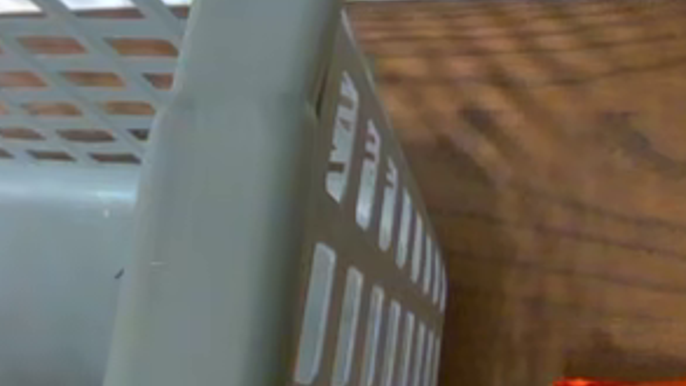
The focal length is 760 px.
### Check: point (616, 380) nearer than 70 cm to camera? Return a boolean.
True

### Check: point (542, 139) nearer than 20 cm to camera? Return a boolean.
False

### Check: point (539, 200) nearer than 20 cm to camera? Return a boolean.
False

### Check: point (488, 59) nearer than 54 cm to camera? Return a boolean.
True

### Check: point (640, 279) nearer than 15 cm to camera? Return a boolean.
False

### Check: point (401, 129) nearer than 80 cm to camera? Return a boolean.
True

### How far does the camera sit from point (481, 314)? Tell me briefly.
Measured from the camera, point (481, 314) is 34.1 cm away.

